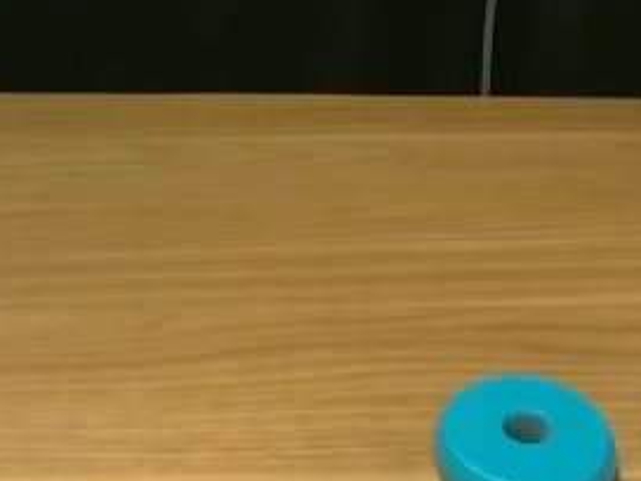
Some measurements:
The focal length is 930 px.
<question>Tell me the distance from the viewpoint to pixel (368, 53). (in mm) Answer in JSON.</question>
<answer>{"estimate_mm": 666}</answer>
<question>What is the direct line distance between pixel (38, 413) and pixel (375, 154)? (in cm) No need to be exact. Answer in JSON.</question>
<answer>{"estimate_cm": 26}</answer>
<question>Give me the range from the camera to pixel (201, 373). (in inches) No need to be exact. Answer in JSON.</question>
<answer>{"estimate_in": 14}</answer>
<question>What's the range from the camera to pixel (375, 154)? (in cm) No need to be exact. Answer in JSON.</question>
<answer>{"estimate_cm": 54}</answer>
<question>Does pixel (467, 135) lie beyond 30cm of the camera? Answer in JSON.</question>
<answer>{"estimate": true}</answer>
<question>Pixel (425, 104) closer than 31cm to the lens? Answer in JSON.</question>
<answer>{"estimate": false}</answer>
